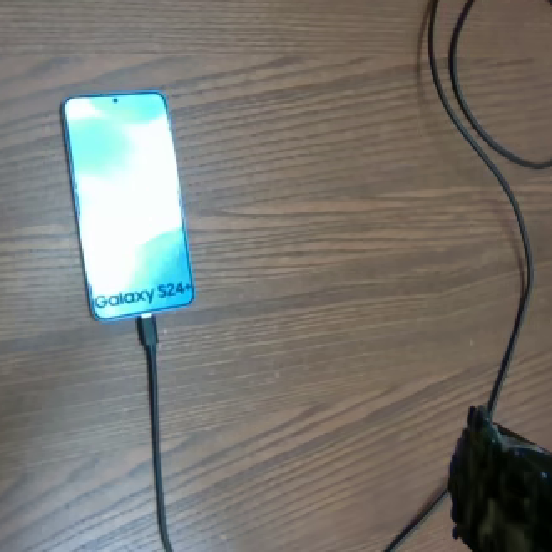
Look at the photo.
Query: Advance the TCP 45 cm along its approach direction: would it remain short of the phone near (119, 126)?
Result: no
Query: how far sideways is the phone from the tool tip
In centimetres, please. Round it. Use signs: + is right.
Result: -6
